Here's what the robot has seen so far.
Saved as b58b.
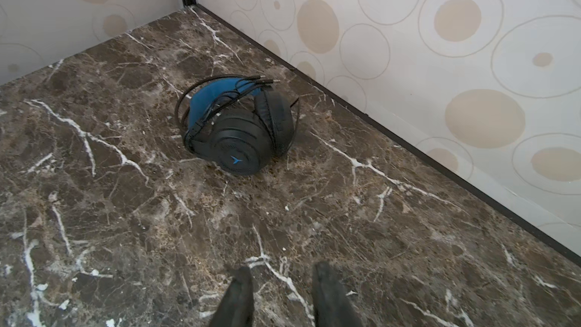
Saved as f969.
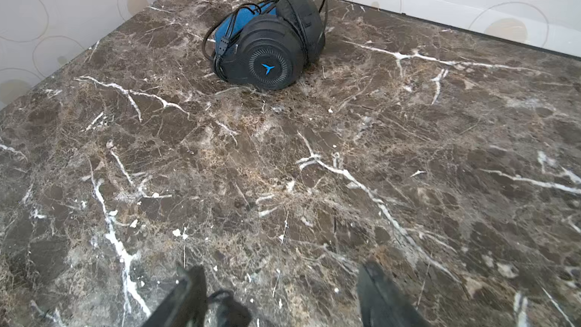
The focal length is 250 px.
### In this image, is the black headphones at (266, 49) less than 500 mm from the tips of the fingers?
yes

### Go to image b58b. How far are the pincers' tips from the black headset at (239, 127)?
about 274 mm

